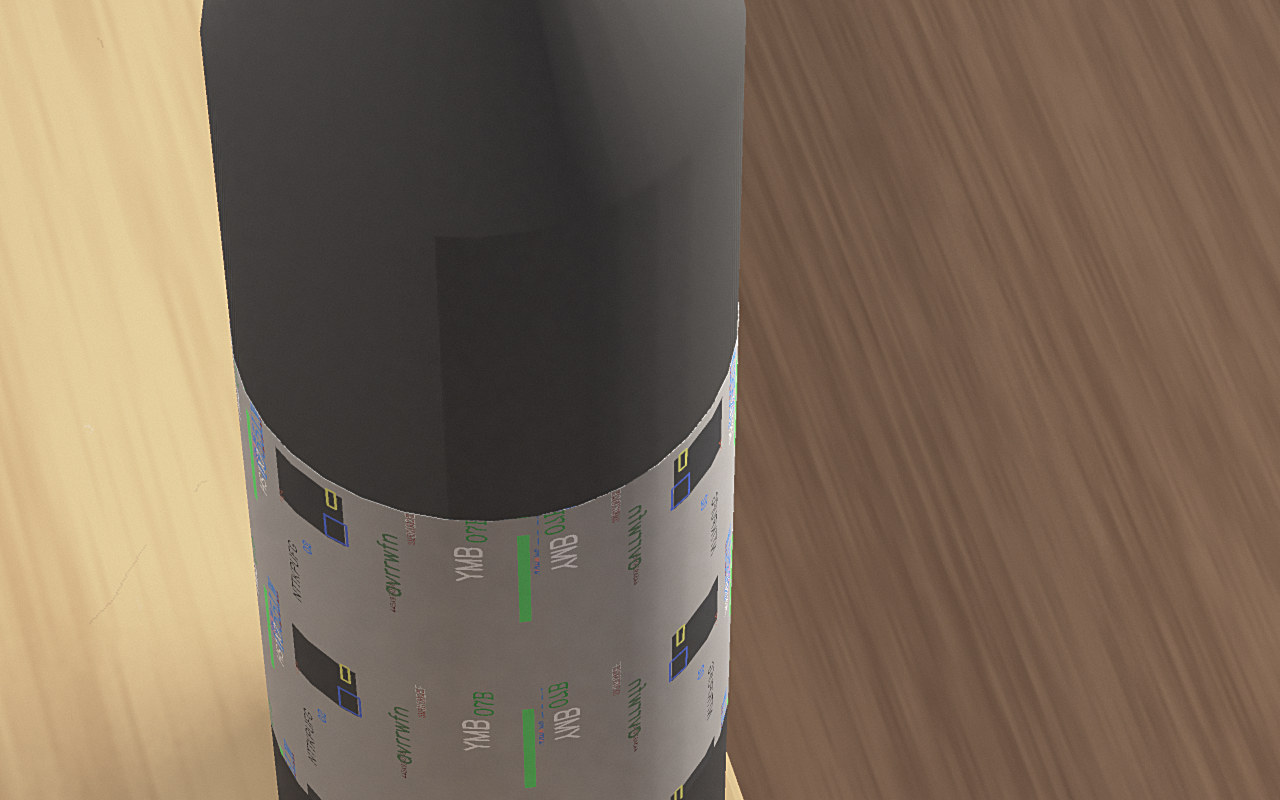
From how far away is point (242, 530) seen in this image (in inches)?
41.97

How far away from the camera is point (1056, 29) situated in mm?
2208

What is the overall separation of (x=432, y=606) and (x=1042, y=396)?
121.1 cm

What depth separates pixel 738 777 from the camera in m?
1.988

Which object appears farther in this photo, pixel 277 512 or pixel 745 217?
pixel 745 217

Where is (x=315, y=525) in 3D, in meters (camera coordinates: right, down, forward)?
(-0.056, 0.022, 0.898)

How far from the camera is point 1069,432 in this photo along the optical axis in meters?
2.084

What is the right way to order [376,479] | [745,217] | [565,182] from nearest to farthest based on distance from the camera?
1. [565,182]
2. [376,479]
3. [745,217]

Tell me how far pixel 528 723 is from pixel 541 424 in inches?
3.52

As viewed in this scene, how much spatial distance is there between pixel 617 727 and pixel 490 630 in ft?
0.154

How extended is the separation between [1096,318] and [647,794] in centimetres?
116.9

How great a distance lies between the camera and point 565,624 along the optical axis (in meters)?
0.908

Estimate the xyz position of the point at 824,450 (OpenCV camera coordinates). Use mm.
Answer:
(73, 20, 2079)

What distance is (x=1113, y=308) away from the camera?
6.958 feet

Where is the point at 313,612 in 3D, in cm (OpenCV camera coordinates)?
(-5.8, 3.8, 92.3)

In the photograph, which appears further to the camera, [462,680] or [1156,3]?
[1156,3]

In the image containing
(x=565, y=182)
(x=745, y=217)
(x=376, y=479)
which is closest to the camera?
(x=565, y=182)

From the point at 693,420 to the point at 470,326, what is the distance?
0.215 ft

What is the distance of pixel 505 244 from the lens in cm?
81.8

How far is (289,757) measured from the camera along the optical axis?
3.219 feet

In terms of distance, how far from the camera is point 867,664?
2018 millimetres

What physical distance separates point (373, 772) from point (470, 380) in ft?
0.424
